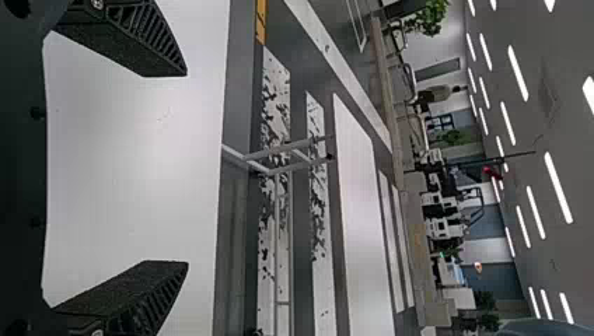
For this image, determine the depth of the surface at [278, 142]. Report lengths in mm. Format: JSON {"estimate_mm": 2318}
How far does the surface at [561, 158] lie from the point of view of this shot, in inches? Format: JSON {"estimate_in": 184.8}
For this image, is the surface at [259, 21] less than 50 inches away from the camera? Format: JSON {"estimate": false}
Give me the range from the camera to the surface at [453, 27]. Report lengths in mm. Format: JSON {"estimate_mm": 8570}
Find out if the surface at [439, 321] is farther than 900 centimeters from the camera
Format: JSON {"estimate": false}
